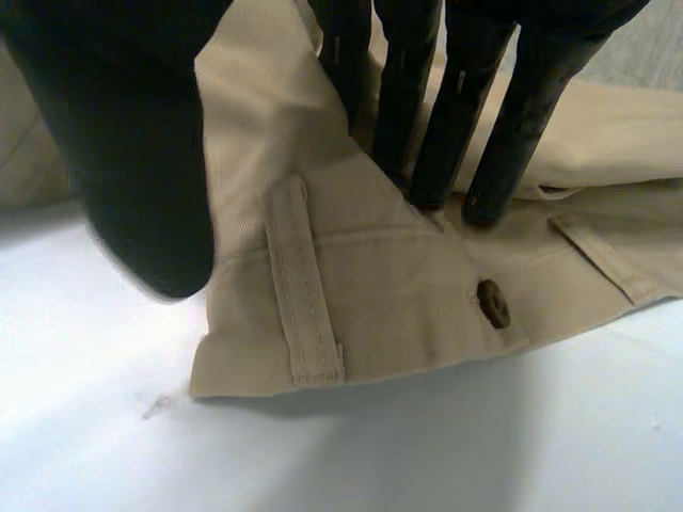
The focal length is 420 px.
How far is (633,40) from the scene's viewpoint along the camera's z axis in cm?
54.7

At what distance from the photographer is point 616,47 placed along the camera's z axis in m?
0.560

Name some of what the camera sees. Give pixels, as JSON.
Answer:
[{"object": "button", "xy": [491, 303]}, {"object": "waistband", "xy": [394, 309]}]

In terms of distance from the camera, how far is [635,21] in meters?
0.539

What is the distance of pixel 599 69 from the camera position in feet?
1.908

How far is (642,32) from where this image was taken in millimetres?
538
